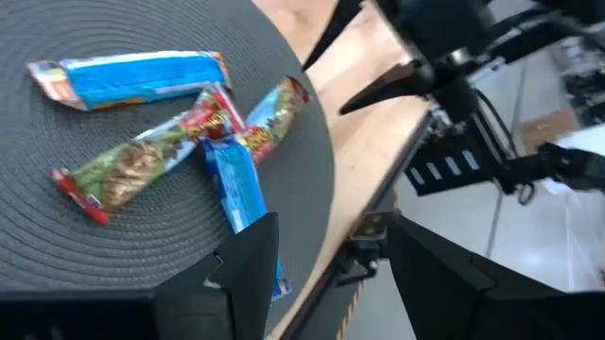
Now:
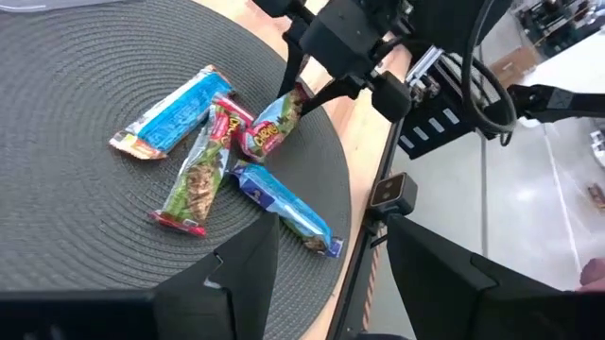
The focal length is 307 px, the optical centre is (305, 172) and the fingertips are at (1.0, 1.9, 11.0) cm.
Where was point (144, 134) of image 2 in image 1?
[75, 74]
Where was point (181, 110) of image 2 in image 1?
[143, 70]
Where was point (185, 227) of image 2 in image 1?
[85, 203]
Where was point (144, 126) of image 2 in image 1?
[83, 66]
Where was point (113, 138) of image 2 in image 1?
[36, 63]
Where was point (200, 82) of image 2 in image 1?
[189, 58]
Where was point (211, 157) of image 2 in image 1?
[166, 141]
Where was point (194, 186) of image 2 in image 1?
[126, 163]
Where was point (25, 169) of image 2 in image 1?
out of view
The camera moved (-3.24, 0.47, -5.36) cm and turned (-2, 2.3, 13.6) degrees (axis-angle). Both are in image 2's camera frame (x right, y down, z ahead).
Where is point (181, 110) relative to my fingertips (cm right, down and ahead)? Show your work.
In image 1: (143, 70)
Lens distortion: small
With the camera's turn undone = (143, 70) rotated by (2, -2.3, -13.6) degrees = (104, 100)
Disparity in x = 104 − 181 = -77 px
Pixels from centre = 104 − 305 = -201 px
Depth = (focal length × move right − pixels from centre × move ahead) ÷ disparity = (307 × (-3.24) − (-201) × (-5.36)) ÷ (-77) = (-994.68 − 1077.36) ÷ (-77) = -2072.04 ÷ (-77) = 26.9 cm
Right of the camera = (x − centre x) × depth ÷ focal length = (181 − 305) × 26.9 ÷ 307 = -10.9 cm
Down from the camera = (y − centre y) × depth ÷ focal length = (110 − 172) × 26.9 ÷ 307 = -5.4 cm
From the fingertips = (right, down, depth) − fingertips = (-10.9, -5.4, 26.9) − (1.0, 1.9, 11.0) = (-11.9, -7.3, 15.9) cm
Between the fingers? no
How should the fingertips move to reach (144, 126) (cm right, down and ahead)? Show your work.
In image 1: (83, 66)
Lens distortion: small
With the camera's turn undone = (83, 66) rotated by (2, -2.3, -13.6) degrees = (40, 110)
Disparity in x = 40 − 144 = -104 px
Pixels from centre = 40 − 305 = -265 px
Depth = (focal length × move right − pixels from centre × move ahead) ÷ disparity = (307 × (-3.24) − (-265) × (-5.36)) ÷ (-104) = (-994.68 − 1420.4) ÷ (-104) = -2415.08 ÷ (-104) = 23.2 cm
Right of the camera = (x − centre x) × depth ÷ focal length = (144 − 305) × 23.2 ÷ 307 = -12.2 cm
Down from the camera = (y − centre y) × depth ÷ focal length = (126 − 172) × 23.2 ÷ 307 = -3.5 cm
From the fingertips = (right, down, depth) − fingertips = (-12.2, -3.5, 23.2) − (1.0, 1.9, 11.0) = (-13.2, -5.4, 12.2) cm
Between the fingers? no
